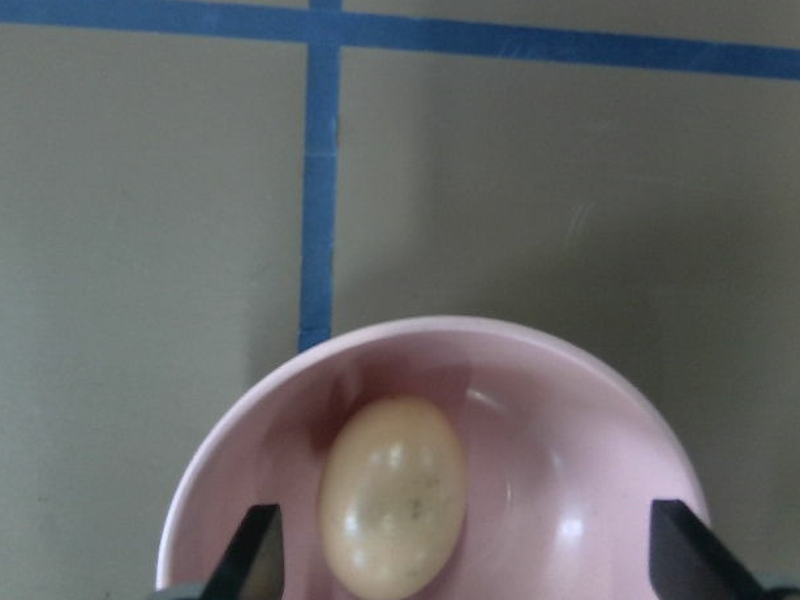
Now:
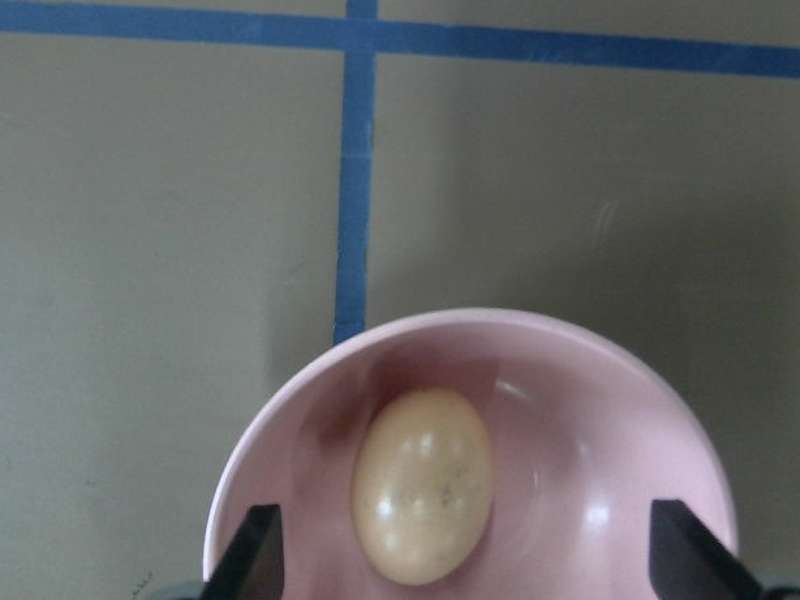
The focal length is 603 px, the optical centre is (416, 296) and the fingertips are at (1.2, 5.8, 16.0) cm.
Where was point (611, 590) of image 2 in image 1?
out of view
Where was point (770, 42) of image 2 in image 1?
[743, 40]
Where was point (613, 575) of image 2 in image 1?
[588, 589]
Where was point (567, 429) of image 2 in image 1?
[540, 439]
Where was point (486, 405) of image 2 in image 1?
[457, 414]
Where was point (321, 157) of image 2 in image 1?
[283, 155]
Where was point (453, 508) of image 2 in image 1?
[424, 521]
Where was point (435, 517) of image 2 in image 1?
[405, 531]
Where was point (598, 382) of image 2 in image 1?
[574, 393]
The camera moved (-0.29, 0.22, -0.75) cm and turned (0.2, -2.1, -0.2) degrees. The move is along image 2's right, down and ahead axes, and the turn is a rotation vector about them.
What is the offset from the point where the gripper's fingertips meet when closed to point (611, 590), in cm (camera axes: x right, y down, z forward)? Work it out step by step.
Match in image 1: out of view, so can't triangulate
Estimated depth ~ 18.4 cm
Right of the camera = (x - centre x) * depth / focal length = (611 - 416) * 18.4 / 603 = 6.0 cm
Down from the camera = (y - centre y) * depth / focal length = (590 - 296) * 18.4 / 603 = 9.0 cm
From the fingertips = (right, down, depth) - fingertips = (6.0, 9.0, 18.4) - (1.2, 5.8, 16.0) = (4.8, 3.2, 2.4) cm
Between the fingers? no
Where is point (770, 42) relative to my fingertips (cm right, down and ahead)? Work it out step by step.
Match in image 1: (743, 40)
Lens distortion: small
Corrected for the turn = (743, 40) rotated by (-0.2, 2.1, 0.2) degrees = (773, 38)
Disparity in y = 38 - 42 = -4 px, too small to triangulate
Estimated depth ~ 19.3 cm
Right of the camera = (x - centre x) * depth / focal length = (770 - 416) * 19.3 / 603 = 11.3 cm
Down from the camera = (y - centre y) * depth / focal length = (42 - 296) * 19.3 / 603 = -8.1 cm
From the fingertips = (right, down, depth) - fingertips = (11.3, -8.1, 19.3) - (1.2, 5.8, 16.0) = (10.1, -13.9, 3.3) cm
Between the fingers? no
